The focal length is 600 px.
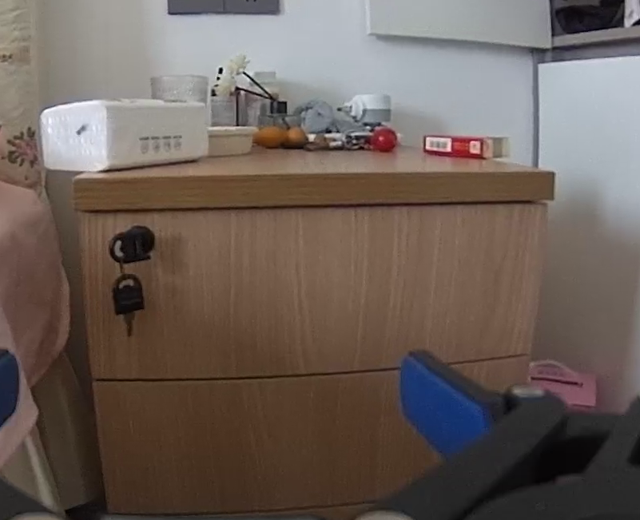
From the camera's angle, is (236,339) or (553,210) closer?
(236,339)

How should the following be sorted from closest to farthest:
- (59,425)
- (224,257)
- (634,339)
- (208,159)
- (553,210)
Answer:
(224,257) → (208,159) → (59,425) → (634,339) → (553,210)

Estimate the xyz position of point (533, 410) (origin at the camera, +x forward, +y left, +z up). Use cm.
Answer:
(9.3, -3.7, -2.5)

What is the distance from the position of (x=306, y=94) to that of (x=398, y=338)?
1.743ft

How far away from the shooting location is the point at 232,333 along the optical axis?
48.2cm

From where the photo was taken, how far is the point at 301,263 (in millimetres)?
480

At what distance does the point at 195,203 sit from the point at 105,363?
15.6 cm

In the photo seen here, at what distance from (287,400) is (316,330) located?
6.8 cm

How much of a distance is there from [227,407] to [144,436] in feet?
0.258

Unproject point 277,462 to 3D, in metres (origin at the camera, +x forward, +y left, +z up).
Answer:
(0.520, 0.034, -0.186)

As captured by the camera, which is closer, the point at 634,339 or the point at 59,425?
the point at 59,425

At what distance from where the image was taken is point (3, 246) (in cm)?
48.1

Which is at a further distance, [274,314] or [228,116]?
[228,116]

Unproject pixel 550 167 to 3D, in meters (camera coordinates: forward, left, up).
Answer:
(1.005, -0.423, 0.158)

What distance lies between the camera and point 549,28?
0.971m

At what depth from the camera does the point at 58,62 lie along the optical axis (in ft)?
2.618

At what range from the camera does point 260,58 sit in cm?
88.5

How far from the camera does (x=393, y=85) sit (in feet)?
3.124

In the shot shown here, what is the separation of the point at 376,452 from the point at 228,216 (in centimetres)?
26.2

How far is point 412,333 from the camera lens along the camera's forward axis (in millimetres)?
514

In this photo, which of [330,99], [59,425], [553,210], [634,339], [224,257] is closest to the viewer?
[224,257]

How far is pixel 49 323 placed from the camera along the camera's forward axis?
0.563m

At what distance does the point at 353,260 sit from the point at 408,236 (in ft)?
0.166
